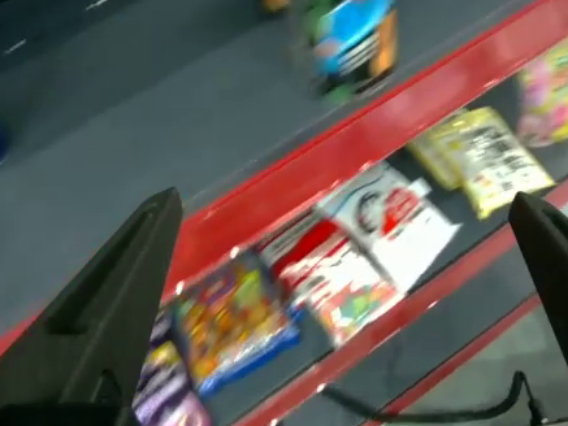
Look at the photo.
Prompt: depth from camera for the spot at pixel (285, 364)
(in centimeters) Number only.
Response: 60.9

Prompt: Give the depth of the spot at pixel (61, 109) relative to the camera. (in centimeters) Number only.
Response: 38.2

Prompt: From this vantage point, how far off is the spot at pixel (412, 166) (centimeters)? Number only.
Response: 72.6

